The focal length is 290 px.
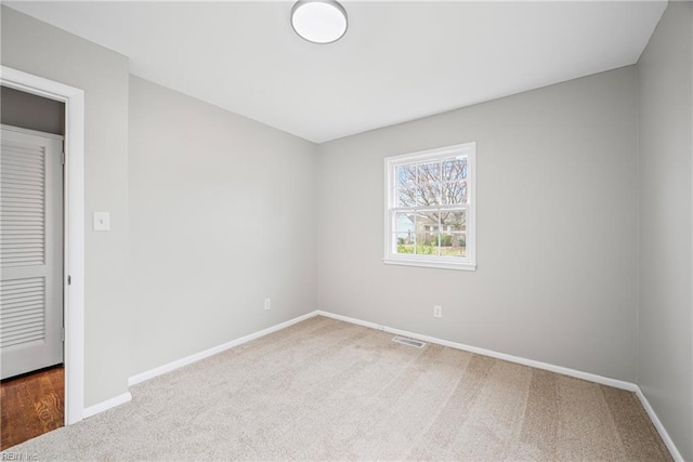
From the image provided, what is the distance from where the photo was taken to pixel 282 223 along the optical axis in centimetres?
375

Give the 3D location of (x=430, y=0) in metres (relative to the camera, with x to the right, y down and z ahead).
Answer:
(0.46, -1.28, 1.63)

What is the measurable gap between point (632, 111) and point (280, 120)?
126 inches

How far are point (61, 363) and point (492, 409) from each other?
12.2 ft

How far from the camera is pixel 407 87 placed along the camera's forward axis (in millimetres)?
2615

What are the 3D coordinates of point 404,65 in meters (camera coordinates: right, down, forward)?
(0.45, -1.28, 2.28)

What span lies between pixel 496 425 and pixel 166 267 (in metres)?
2.83

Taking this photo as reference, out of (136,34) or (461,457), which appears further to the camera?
(136,34)

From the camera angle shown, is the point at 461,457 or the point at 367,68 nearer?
the point at 461,457

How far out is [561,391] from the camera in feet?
7.45

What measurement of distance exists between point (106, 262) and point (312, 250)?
2480 millimetres

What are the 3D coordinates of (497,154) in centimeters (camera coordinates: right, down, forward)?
(146, -74, 285)

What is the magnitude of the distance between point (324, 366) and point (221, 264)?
146 centimetres

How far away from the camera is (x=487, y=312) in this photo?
2.91m

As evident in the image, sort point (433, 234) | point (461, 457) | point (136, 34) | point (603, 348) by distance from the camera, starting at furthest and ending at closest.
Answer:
point (433, 234) > point (603, 348) > point (136, 34) > point (461, 457)

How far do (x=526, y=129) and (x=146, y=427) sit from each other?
373 cm

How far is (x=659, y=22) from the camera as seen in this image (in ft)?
5.86

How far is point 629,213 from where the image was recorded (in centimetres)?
227

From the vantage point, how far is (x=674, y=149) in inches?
65.2

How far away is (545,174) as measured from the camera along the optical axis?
2609 mm

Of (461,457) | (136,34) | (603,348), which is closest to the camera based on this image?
(461,457)

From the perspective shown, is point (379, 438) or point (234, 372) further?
point (234, 372)

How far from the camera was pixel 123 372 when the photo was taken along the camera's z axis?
2.14 metres
